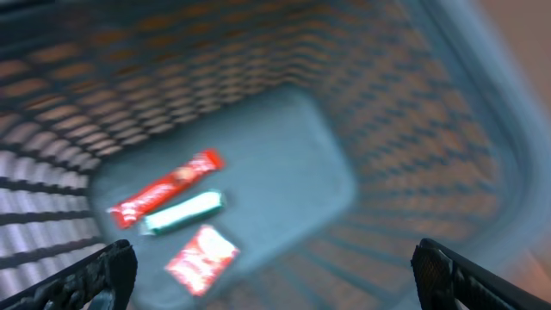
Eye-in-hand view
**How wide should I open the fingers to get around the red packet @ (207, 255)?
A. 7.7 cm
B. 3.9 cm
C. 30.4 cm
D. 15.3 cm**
A. 7.7 cm

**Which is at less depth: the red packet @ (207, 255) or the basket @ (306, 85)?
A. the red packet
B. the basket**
A. the red packet

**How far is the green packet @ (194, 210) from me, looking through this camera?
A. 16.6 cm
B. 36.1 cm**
B. 36.1 cm

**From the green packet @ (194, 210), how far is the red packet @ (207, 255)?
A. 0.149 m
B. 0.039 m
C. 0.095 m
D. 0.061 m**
D. 0.061 m

